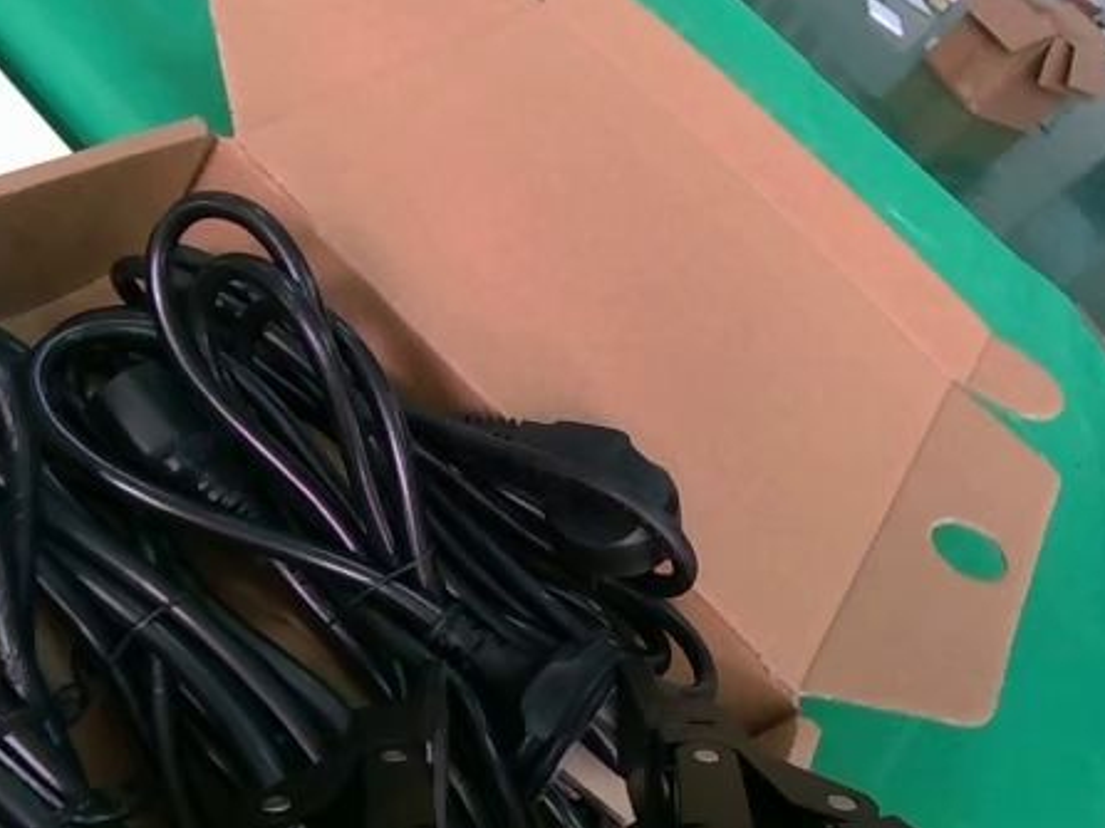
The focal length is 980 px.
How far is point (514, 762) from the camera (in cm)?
18.5
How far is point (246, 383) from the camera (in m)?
0.220
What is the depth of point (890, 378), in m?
0.345
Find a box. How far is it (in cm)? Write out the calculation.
Position in the image: (1017, 55)
Opposite edges: (988, 118), (1069, 5)
Size in the image = sqrt((1069 - 988)^2 + (118 - 5)^2) = 139 px
Actual size ≈ 47.0 cm
Depth = focal length * actual size / size in the image = 980 * 47.0 / 139 = 331.4 cm
